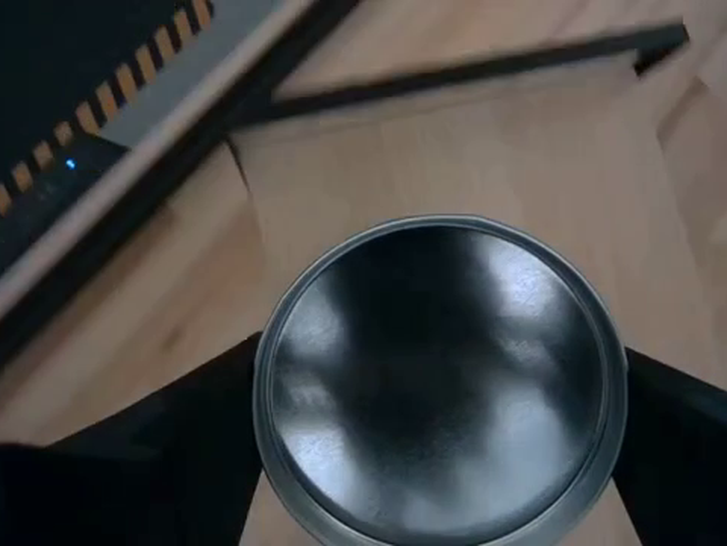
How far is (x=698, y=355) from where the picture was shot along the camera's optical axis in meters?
0.22

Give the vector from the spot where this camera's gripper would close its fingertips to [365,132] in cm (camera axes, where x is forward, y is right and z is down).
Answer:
(10.0, -1.6, -7.9)

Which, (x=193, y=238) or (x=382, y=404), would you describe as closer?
(x=382, y=404)

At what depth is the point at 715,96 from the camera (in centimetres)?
40.0

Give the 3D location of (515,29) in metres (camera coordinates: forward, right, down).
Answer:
(0.383, 0.122, -0.194)

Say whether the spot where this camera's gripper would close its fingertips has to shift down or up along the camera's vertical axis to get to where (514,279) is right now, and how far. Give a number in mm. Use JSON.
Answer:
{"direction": "up", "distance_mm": 19}

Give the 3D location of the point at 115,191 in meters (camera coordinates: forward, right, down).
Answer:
(0.326, -0.159, -0.052)

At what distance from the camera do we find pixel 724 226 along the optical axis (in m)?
0.39

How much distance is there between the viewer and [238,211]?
13.63 inches

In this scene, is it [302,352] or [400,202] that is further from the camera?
[400,202]

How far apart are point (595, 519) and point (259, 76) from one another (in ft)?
1.07

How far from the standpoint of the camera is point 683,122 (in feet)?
1.29

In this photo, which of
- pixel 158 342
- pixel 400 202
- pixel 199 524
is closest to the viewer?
pixel 199 524

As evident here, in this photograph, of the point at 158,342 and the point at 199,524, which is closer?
the point at 199,524

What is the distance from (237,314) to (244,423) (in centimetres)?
26.5

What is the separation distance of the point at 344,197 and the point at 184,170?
0.578 feet

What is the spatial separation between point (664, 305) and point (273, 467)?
0.21 metres

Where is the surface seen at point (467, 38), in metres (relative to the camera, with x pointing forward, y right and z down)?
(0.378, 0.081, -0.182)

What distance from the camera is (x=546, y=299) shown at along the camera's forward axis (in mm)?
79

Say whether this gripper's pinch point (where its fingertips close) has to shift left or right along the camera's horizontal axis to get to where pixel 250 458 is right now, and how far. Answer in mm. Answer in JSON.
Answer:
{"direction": "left", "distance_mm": 37}

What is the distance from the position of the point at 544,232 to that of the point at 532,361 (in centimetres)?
15.0

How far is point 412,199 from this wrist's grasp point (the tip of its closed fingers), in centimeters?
11.3

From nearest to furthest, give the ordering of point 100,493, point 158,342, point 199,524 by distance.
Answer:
point 100,493 → point 199,524 → point 158,342

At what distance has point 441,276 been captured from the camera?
0.08m

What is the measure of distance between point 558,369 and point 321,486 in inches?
1.69

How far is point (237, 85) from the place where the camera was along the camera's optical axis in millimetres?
336

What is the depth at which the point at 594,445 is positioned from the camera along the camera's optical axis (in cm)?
7.7
